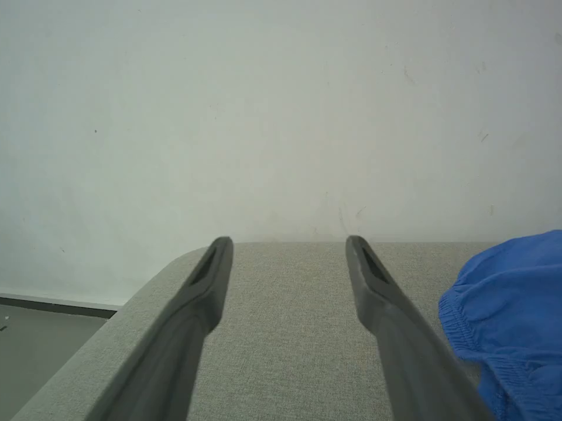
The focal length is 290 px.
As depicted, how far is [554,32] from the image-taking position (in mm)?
341

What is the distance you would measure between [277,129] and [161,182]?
0.991ft

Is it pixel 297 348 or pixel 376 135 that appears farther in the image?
pixel 376 135

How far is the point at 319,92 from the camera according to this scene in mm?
467

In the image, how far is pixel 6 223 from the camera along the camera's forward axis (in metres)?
0.885

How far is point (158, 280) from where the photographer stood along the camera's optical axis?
463 millimetres

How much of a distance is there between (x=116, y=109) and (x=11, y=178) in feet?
1.462

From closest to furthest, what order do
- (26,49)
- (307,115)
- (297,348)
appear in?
(297,348), (307,115), (26,49)

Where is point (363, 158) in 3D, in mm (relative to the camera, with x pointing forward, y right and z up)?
(502, 148, 94)

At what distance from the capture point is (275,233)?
642 millimetres

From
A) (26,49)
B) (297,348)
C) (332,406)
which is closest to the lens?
(332,406)

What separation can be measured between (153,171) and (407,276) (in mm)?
553

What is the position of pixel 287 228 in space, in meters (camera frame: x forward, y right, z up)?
(0.627, 0.014, -0.040)

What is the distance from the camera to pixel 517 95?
38.9cm

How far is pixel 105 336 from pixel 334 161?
1.407 ft

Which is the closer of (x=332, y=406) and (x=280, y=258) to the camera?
(x=332, y=406)

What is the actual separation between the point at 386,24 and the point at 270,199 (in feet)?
1.200

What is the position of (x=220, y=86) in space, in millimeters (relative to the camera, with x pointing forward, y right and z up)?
(508, -107, 220)

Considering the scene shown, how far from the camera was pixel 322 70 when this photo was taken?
0.450m

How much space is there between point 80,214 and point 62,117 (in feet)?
0.855

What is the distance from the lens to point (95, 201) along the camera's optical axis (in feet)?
2.403

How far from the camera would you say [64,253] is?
876 mm

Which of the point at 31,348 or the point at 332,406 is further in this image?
the point at 31,348
